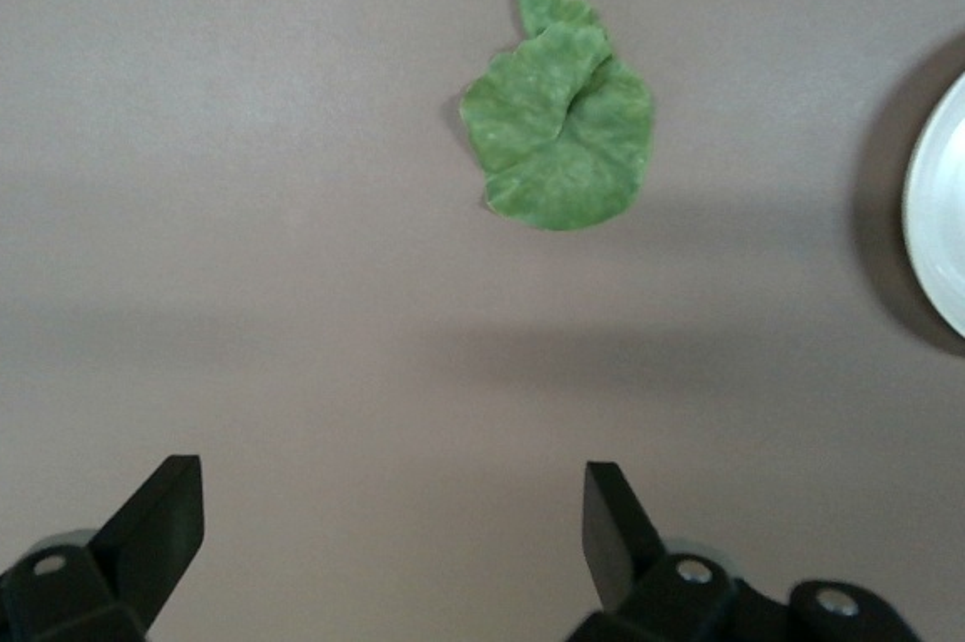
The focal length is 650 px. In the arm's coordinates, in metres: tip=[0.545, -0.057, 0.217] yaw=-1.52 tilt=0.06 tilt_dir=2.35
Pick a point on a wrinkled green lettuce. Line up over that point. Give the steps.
Wrinkled green lettuce: pixel (557, 116)
Where the gripper would land: (434, 305)
Offset right in the picture ≈ 0.070 m
Offset up in the picture ≈ 0.107 m
Picture right, in the arm's axes = (cos(yaw), sin(yaw)) = (cos(-1.52), sin(-1.52)) = (0.051, -0.999)
Picture up, in the arm's axes = (-sin(yaw), cos(yaw)) = (0.999, 0.051)
Move = offset right × picture right + offset up × picture up = 0.070 × (0.051, -0.999) + 0.107 × (0.999, 0.051) = (0.110, -0.064) m
New position = tip + move = (0.545, -0.057) + (0.110, -0.064) = (0.655, -0.121) m
Length of the move = √(0.110² + (-0.064)²) = 0.127 m
Lined up already (within 0.02 m)? 0.127 ≥ 0.02, so no
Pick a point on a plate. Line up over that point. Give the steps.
Plate: pixel (934, 203)
Where the gripper would land: (434, 305)
Offset right in the picture ≈ 0.277 m
Offset up in the picture ≈ 0.056 m
Picture right, in the arm's axes = (cos(yaw), sin(yaw)) = (cos(-1.52), sin(-1.52)) = (0.051, -0.999)
Picture up, in the arm's axes = (-sin(yaw), cos(yaw)) = (0.999, 0.051)
Move = offset right × picture right + offset up × picture up = 0.277 × (0.051, -0.999) + 0.056 × (0.999, 0.051) = (0.070, -0.274) m
New position = tip + move = (0.545, -0.057) + (0.070, -0.274) = (0.615, -0.331) m
Length of the move = √(0.070² + (-0.274)²) = 0.283 m
Lined up already (within 0.02 m)? 0.283 ≥ 0.02, so no
